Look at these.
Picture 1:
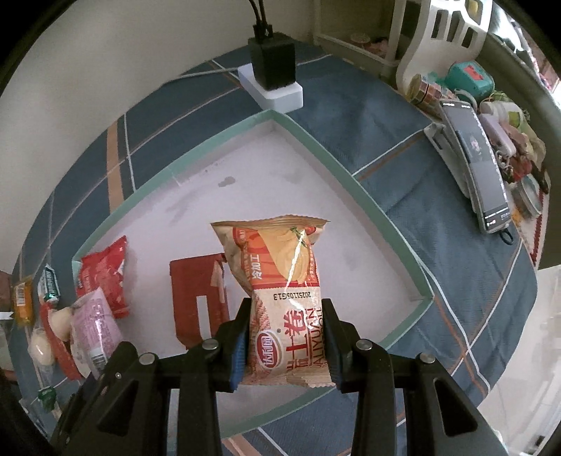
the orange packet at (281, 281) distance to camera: 9.6 cm
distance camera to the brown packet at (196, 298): 14.5 cm
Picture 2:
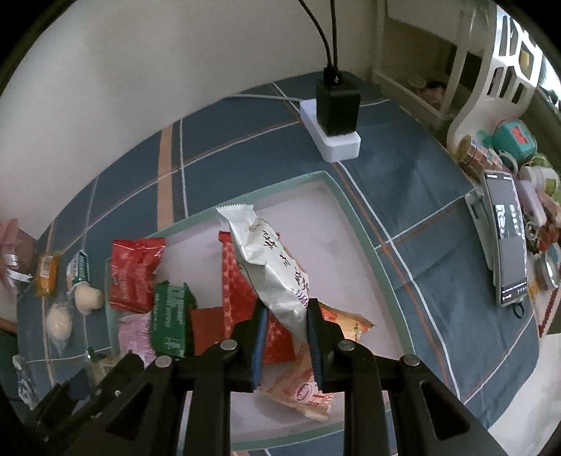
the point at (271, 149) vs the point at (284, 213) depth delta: 4.4 cm
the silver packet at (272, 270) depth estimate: 9.7 cm
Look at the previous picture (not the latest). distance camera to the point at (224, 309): 14.6 cm
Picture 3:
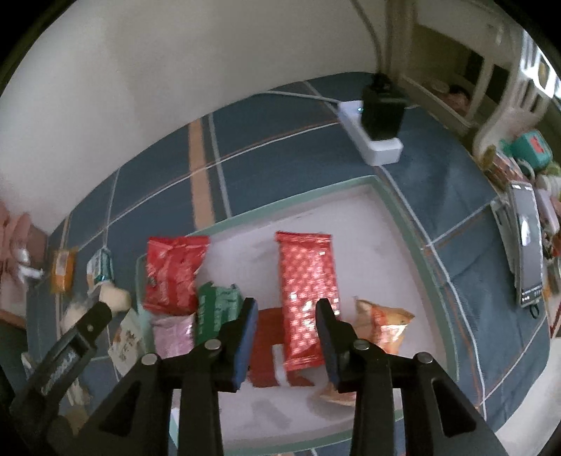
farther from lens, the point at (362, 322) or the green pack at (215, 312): The green pack at (215, 312)
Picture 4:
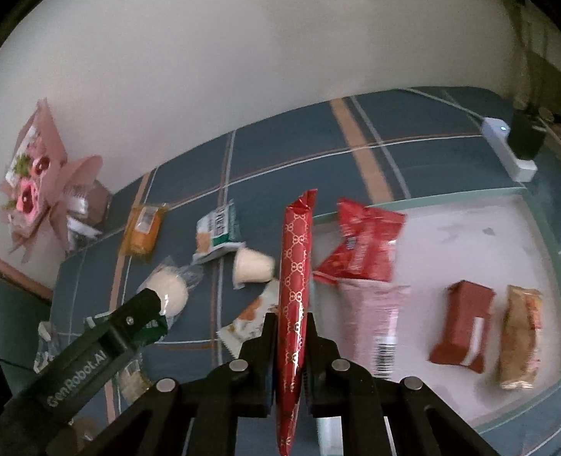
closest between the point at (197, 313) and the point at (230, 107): The point at (197, 313)
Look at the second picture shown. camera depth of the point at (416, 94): 35.9 cm
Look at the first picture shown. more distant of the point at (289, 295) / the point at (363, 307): The point at (363, 307)
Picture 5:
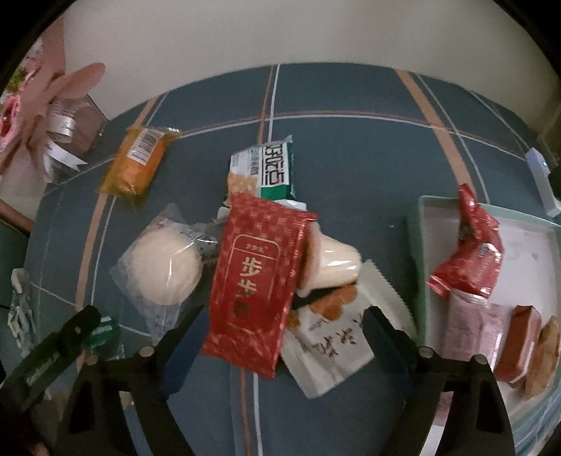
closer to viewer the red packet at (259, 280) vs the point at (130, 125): The red packet at (259, 280)
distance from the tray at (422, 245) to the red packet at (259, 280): 10.7 cm
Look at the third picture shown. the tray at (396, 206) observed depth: 19.2 cm
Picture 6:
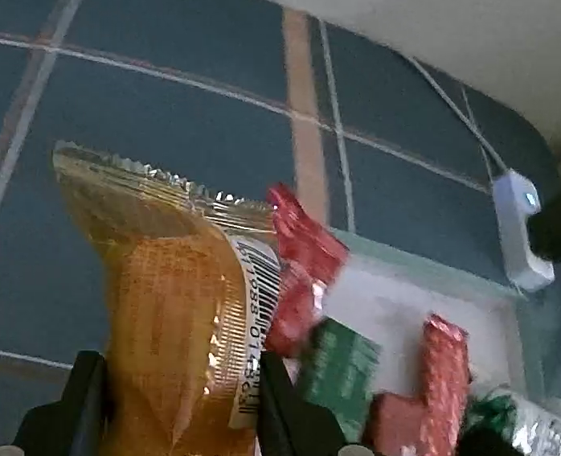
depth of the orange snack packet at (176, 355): 9.8 cm
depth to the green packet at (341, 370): 26.6 cm
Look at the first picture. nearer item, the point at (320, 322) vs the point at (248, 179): The point at (320, 322)
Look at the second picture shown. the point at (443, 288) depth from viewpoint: 17.8 cm
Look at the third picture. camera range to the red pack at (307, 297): 17.8 cm
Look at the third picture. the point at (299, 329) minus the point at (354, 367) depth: 9.9 cm
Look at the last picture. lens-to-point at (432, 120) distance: 49.8 cm
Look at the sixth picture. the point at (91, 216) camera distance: 11.1 cm
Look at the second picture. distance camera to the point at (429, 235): 20.0 cm
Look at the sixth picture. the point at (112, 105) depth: 31.7 cm
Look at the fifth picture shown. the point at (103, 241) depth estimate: 18.8 cm
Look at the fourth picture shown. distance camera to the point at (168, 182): 42.8 cm
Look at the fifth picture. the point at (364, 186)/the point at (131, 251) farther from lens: The point at (364, 186)
